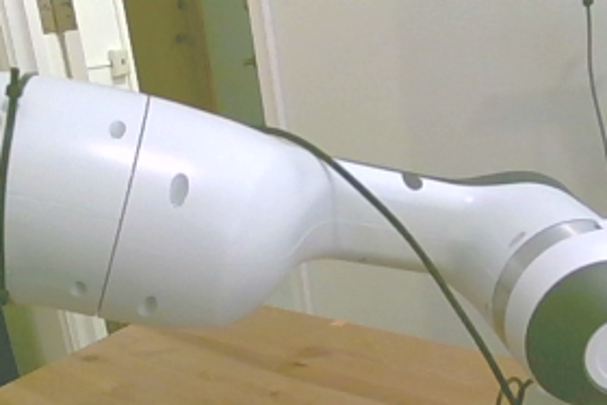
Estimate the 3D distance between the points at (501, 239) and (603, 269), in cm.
7.6
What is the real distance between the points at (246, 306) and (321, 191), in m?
0.09
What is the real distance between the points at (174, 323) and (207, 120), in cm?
9.5
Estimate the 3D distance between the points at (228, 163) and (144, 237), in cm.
5.0
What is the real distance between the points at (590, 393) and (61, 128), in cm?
29.0
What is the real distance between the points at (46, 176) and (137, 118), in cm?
4.8
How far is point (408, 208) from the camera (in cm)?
52.0
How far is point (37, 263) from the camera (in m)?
0.36
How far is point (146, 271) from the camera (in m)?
0.37
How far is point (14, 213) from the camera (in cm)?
35.3
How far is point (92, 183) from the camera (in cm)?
35.9
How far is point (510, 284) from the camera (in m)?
0.47
